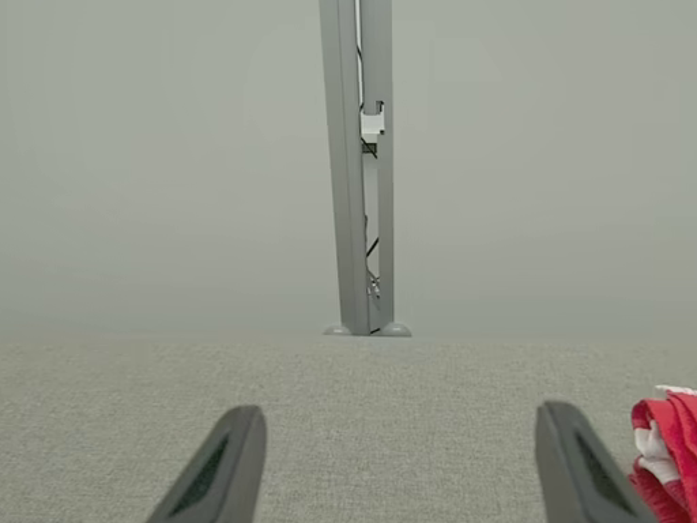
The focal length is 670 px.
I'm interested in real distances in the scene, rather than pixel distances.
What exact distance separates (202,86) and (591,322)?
524mm

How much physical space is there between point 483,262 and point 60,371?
493 mm

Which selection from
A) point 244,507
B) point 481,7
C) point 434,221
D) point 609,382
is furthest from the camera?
point 434,221

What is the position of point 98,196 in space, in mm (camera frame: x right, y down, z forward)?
(-290, -72, 818)

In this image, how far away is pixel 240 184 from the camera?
79.6cm

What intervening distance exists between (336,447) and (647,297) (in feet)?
1.840

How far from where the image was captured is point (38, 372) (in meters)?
0.475

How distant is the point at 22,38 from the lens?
768 millimetres

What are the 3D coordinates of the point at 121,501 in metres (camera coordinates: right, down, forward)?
(-0.114, 0.120, 0.329)

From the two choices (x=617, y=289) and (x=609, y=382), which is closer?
(x=609, y=382)

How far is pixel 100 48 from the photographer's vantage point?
76.2 centimetres

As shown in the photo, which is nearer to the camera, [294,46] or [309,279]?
[294,46]

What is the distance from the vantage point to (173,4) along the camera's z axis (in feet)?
2.429

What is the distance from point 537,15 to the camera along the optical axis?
2.315 feet

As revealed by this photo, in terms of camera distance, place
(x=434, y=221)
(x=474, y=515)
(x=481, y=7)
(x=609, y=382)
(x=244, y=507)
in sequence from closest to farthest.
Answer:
(x=244, y=507) < (x=474, y=515) < (x=609, y=382) < (x=481, y=7) < (x=434, y=221)

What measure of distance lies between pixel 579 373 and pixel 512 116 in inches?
14.54

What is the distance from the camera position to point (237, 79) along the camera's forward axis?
2.487ft

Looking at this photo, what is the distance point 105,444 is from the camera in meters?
0.378

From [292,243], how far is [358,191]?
0.101m

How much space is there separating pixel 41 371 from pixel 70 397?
2.22 inches

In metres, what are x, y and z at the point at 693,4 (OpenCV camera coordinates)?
(0.340, -0.252, 0.681)

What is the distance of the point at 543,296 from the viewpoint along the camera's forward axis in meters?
0.806
